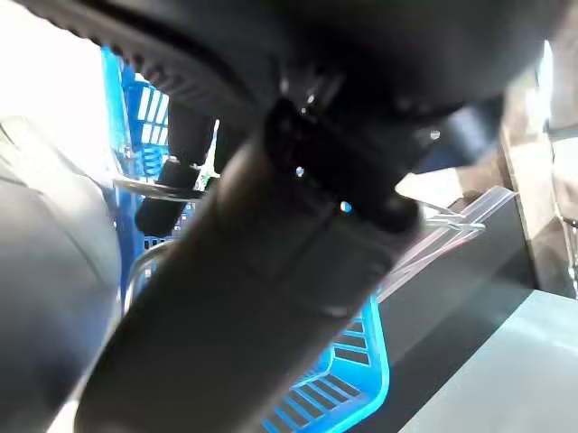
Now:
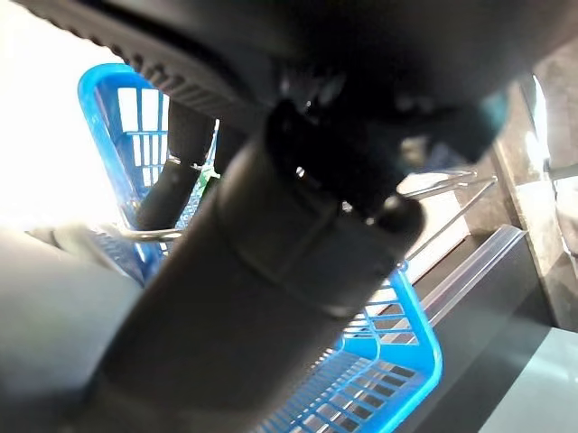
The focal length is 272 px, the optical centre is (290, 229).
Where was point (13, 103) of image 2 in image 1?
out of view
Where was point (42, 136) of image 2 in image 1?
out of view
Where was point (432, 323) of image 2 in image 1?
hidden
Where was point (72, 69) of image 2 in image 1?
out of view
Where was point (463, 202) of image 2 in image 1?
hidden
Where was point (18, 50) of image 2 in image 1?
out of view
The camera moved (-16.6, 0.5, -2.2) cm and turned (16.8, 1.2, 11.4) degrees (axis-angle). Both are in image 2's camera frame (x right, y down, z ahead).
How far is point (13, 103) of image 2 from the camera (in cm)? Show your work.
In image 1: out of view, so can't triangulate
Depth ≈ 42.7 cm
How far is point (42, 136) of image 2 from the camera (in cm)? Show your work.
In image 1: out of view, so can't triangulate
Depth ≈ 44.3 cm
